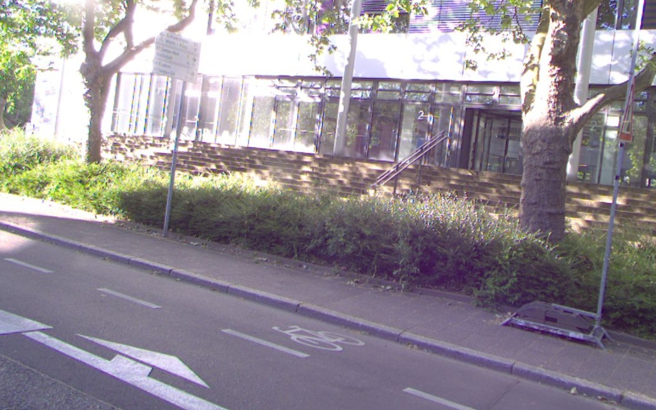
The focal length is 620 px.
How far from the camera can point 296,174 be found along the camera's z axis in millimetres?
19433

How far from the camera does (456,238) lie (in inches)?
341

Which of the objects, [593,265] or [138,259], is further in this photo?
[138,259]

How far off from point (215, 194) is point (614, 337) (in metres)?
7.47

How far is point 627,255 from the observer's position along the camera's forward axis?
27.9 ft

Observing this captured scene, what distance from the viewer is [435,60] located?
2275 centimetres

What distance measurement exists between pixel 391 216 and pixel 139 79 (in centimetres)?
2777

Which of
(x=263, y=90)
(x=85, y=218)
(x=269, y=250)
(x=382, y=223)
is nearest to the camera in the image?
(x=382, y=223)

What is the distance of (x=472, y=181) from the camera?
17.3 m

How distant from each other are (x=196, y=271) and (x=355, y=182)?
9465 millimetres

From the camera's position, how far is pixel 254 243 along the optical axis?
1073 centimetres

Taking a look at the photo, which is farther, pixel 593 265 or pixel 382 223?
pixel 382 223

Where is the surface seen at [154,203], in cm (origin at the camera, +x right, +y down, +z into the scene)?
(-333, -3, 1213)

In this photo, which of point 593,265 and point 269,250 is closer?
point 593,265

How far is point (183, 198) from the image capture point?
12.2 meters

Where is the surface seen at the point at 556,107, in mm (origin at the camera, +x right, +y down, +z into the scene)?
(3181, -1309, 8492)

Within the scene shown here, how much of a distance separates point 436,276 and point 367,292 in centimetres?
104

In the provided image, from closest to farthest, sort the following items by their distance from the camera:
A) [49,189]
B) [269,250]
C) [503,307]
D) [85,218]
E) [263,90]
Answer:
1. [503,307]
2. [269,250]
3. [85,218]
4. [49,189]
5. [263,90]

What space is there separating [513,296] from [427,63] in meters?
16.2

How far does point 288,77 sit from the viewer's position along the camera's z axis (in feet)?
88.5

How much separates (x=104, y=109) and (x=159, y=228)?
12.8 feet

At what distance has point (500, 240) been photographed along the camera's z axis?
853 centimetres

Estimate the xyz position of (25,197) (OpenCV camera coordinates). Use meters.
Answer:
(-6.83, -0.18, 14.35)
